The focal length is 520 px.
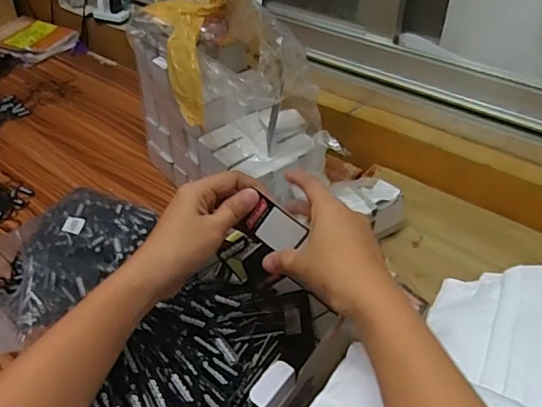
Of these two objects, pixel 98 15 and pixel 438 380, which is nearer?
pixel 438 380

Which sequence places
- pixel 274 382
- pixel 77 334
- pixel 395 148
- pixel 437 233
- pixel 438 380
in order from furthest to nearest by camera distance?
pixel 395 148, pixel 437 233, pixel 274 382, pixel 77 334, pixel 438 380

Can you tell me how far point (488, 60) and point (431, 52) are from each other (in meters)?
0.080

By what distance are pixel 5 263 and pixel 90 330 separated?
1.232ft

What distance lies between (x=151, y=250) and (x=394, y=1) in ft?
1.970

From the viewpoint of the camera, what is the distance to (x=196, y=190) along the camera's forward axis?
0.377 meters

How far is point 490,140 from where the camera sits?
747 mm

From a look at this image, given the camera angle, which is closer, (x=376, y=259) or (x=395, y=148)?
(x=376, y=259)

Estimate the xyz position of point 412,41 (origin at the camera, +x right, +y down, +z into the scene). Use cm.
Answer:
(21.6, -24.8, 79.2)

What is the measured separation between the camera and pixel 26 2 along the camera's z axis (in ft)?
3.921

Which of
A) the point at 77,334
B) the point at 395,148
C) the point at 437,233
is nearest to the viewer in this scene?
the point at 77,334

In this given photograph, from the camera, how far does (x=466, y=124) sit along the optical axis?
0.756m

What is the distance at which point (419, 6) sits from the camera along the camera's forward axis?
786 mm

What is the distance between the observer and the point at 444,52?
0.775 meters

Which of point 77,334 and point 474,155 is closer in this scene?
point 77,334

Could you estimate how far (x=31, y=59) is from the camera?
3.571ft

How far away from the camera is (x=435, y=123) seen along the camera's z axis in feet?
2.539

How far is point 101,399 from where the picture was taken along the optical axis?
0.363 m

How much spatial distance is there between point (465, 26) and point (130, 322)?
0.634m

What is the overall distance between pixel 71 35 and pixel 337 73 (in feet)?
2.250

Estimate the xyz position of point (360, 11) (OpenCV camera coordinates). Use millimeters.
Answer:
(142, -306, 813)

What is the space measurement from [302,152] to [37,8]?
36.97 inches

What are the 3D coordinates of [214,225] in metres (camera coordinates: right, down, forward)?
(-0.041, 0.016, 0.371)
